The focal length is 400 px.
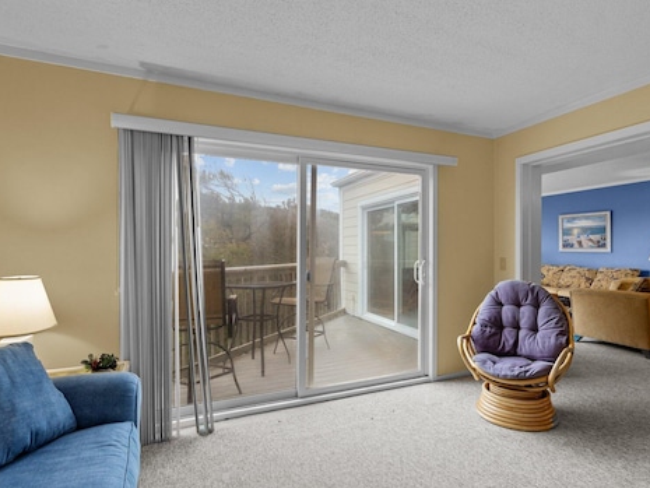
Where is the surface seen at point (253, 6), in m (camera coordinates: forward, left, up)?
(2.06, 0.34, 1.18)

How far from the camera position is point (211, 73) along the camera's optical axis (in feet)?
9.31

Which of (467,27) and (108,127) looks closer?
(467,27)

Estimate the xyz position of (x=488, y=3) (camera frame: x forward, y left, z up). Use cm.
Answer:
(190, -81, 118)

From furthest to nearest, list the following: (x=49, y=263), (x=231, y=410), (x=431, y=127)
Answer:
1. (x=431, y=127)
2. (x=231, y=410)
3. (x=49, y=263)

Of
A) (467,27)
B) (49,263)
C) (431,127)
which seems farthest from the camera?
(431,127)

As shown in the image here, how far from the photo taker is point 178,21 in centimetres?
223

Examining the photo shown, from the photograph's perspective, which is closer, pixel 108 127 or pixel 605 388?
pixel 108 127

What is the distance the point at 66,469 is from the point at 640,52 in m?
3.59

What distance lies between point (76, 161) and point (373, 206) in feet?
7.40

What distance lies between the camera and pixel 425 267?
12.4 feet

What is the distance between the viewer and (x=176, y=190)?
113 inches

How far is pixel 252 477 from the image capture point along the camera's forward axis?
224cm

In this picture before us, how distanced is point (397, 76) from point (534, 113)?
59.4 inches

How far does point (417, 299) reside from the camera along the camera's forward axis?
12.5 ft

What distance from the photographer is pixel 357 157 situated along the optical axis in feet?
11.3

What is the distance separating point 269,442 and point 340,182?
83.0 inches

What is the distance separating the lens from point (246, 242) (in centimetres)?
324

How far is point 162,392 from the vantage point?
2.76m

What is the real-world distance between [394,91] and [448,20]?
0.97 meters

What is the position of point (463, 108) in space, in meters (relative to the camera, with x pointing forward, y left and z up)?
(3.33, -1.20, 1.17)

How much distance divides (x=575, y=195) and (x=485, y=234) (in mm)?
5369
